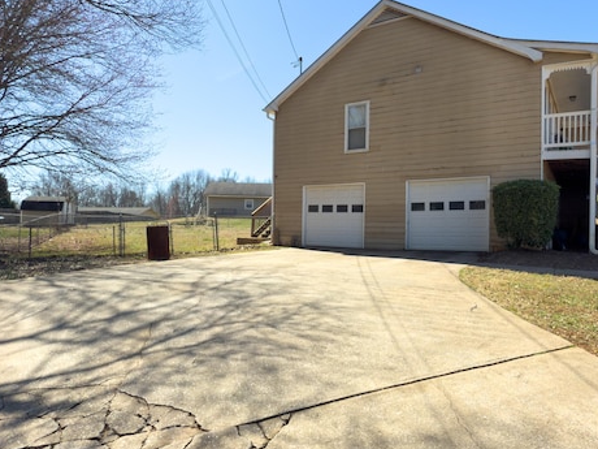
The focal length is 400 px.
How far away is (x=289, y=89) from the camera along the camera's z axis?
47.4 feet

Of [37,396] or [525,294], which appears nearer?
[37,396]

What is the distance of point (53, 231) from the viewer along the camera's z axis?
22.7m

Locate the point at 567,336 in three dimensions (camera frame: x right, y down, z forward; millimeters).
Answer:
(2743, 1139, 3980)

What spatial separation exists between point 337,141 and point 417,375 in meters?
11.1

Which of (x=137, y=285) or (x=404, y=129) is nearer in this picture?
(x=137, y=285)

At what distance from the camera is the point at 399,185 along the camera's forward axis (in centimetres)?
1223

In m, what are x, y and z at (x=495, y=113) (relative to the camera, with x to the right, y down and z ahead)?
(5.36, -3.00, 10.75)

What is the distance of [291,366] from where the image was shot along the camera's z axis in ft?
11.2

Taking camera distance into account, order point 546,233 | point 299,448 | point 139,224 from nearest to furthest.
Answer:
point 299,448 → point 546,233 → point 139,224

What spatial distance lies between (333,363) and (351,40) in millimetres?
12432

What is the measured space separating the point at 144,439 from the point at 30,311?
159 inches

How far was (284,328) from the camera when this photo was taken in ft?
14.6

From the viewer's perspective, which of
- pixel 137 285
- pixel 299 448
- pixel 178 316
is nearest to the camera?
pixel 299 448

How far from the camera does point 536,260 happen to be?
8861 mm

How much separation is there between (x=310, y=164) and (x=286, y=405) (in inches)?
462

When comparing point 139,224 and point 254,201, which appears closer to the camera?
point 139,224

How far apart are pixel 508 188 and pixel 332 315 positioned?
6956 mm

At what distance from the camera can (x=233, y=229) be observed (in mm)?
27204

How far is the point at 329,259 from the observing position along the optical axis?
33.7ft

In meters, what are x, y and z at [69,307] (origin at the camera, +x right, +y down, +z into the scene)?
(-3.10, 1.13, 5.65)

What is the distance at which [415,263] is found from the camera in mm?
9306

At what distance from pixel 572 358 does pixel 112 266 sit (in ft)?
30.6
